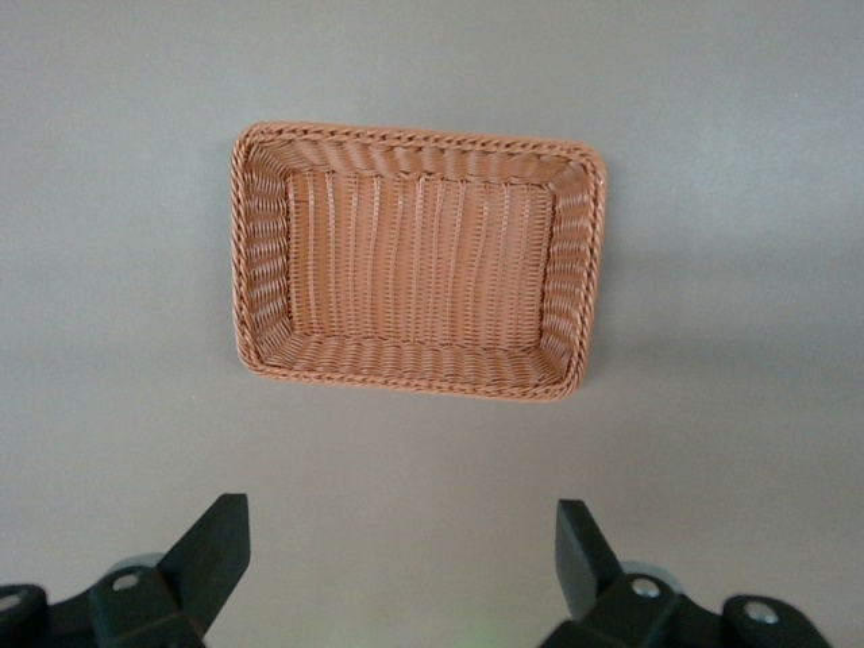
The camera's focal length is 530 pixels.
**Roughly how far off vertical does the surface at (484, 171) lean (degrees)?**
27

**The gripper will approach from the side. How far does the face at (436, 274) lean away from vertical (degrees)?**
90

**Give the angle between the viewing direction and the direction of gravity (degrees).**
12

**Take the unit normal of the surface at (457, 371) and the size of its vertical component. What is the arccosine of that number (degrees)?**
69

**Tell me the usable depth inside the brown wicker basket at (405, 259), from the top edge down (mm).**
60

